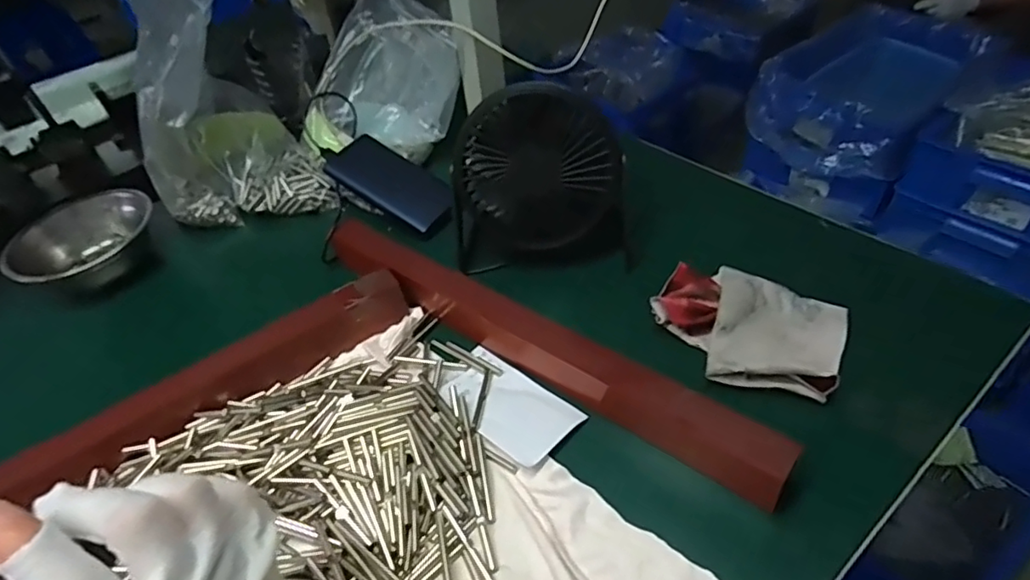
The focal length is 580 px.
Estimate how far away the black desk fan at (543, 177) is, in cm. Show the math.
Endpoints: (541, 80), (541, 260)
Physical size ≈ 14.7 cm
Size in pixels = 260 - 80 = 180 px
Distance from the camera = focal length * physical size / size in pixels = 580 * 14.7 / 180 = 47.4 cm
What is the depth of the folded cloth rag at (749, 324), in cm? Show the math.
Endpoints: (649, 299), (840, 363)
Physical size ≈ 14.2 cm
Size in pixels = sqrt((840 - 649)^2 + (363 - 299)^2) = 201 px
Distance from the camera = focal length * physical size / size in pixels = 580 * 14.2 / 201 = 41.0 cm
